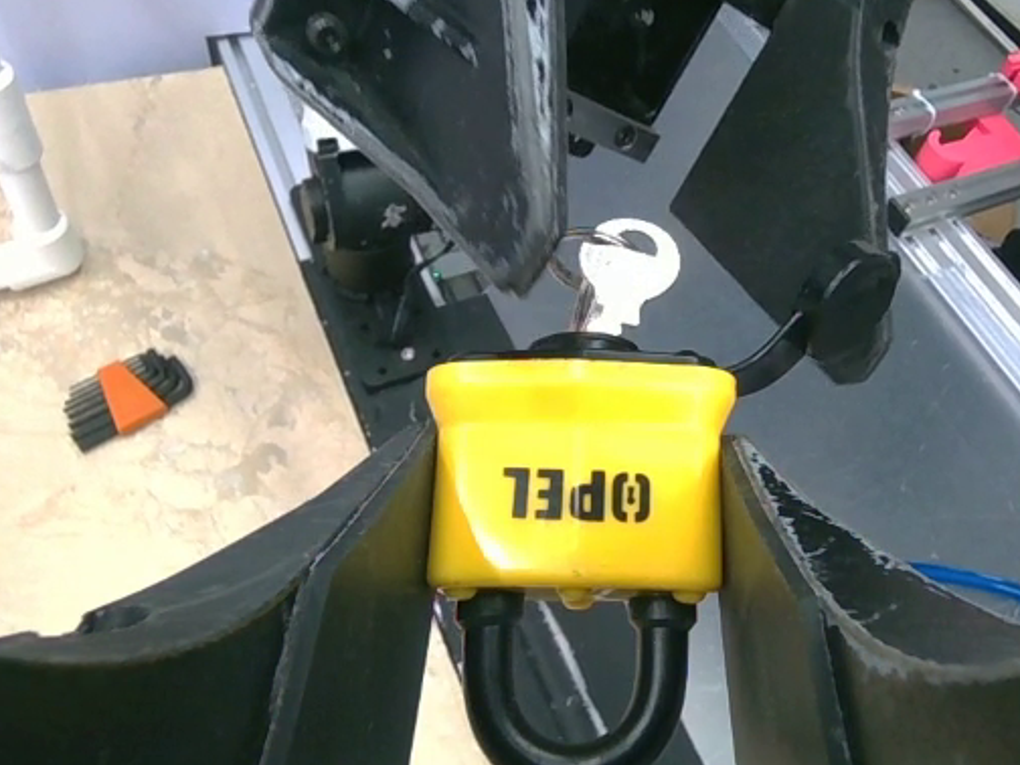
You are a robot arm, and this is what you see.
Query: Does the yellow padlock @ (579,434) fit in 0.64in of space side to side? Reply YES or NO.
Result: NO
Query: Give the depth of the key @ (628,276) relative to the camera. Measure in inches. Just the number.
Result: 6
Query: Depth to the yellow padlock @ (579,434), please. Measure in inches. Just the number.
Result: 5
